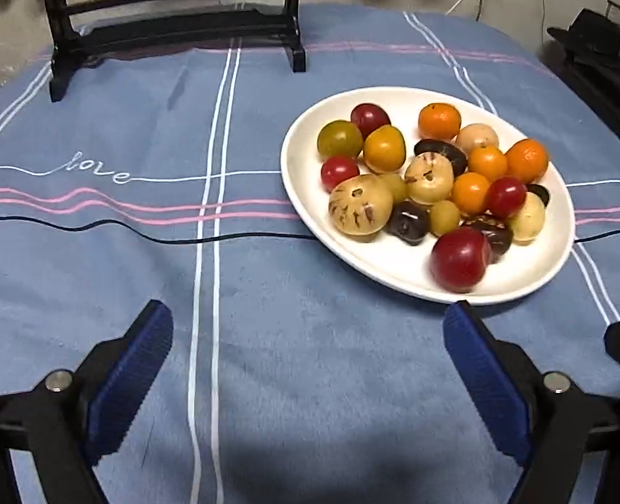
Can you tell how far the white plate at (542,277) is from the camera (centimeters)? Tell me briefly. Looking through the camera, the white plate at (542,277) is about 22.7 centimeters away.
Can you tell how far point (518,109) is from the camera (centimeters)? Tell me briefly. Looking through the camera, point (518,109) is about 40.3 centimeters away.
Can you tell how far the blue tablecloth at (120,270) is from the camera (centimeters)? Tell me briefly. Looking through the camera, the blue tablecloth at (120,270) is about 24.8 centimeters away.
